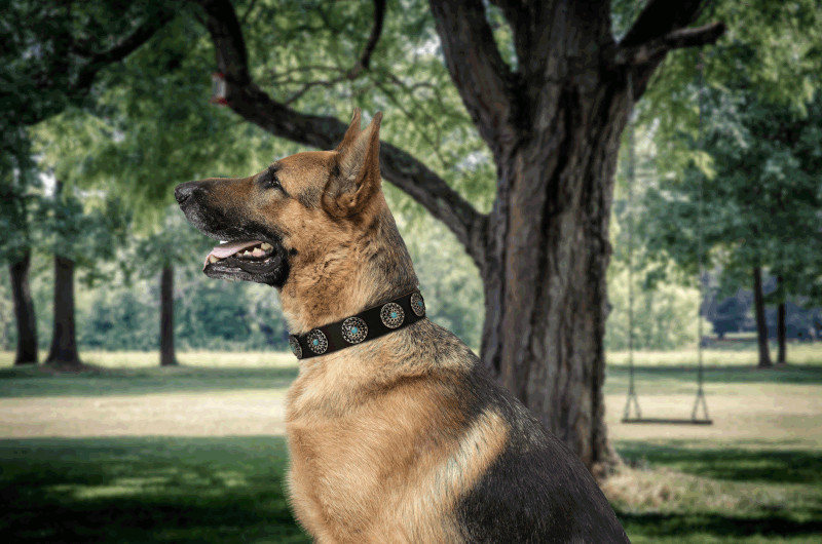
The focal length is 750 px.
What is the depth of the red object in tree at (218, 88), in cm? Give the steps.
Opposite edges: (219, 72), (219, 104)
Real size ≈ 34.4 cm
Apparent size = 104 - 72 = 32 px
Distance = focal length × real size / apparent size = 750 × 34.4 / 32 = 806.2 cm
